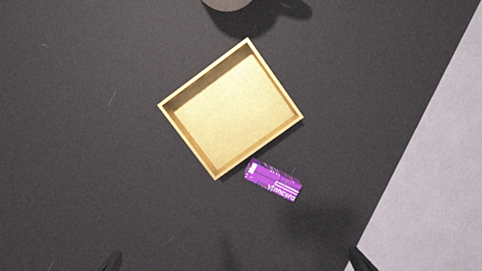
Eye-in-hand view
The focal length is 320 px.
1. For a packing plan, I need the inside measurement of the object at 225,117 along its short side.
~9 centimeters.
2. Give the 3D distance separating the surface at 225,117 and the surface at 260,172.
~7 centimeters.
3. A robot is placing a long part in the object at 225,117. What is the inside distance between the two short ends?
~10 centimeters.
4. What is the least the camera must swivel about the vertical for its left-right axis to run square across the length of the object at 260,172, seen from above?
~64°.
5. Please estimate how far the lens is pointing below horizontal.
~82°.
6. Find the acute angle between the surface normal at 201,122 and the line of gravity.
~0°.
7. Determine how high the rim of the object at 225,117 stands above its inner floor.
~3 centimeters.
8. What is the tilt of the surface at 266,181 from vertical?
~90°.
